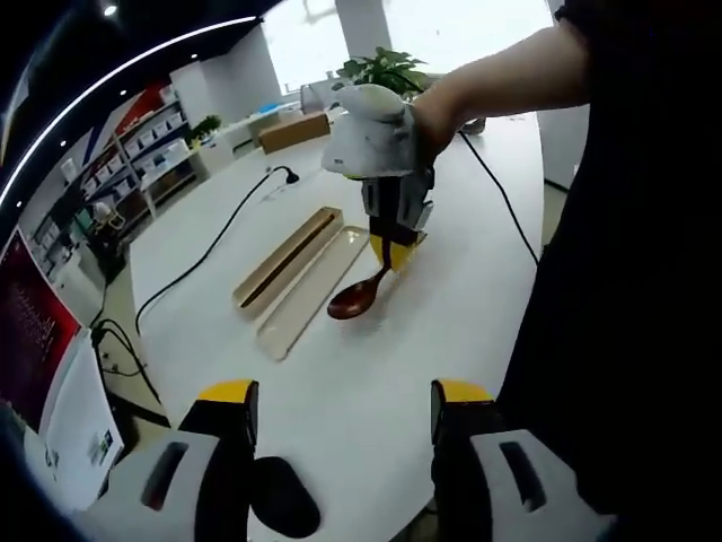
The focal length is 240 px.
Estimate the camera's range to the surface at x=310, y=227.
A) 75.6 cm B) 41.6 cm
B)
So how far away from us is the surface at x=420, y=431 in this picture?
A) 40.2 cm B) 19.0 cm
B)
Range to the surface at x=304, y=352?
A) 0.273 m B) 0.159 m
A)
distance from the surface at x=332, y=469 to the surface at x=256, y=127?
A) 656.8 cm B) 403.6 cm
B)
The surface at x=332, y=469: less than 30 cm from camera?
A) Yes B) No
A)
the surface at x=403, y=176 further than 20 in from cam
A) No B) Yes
A)
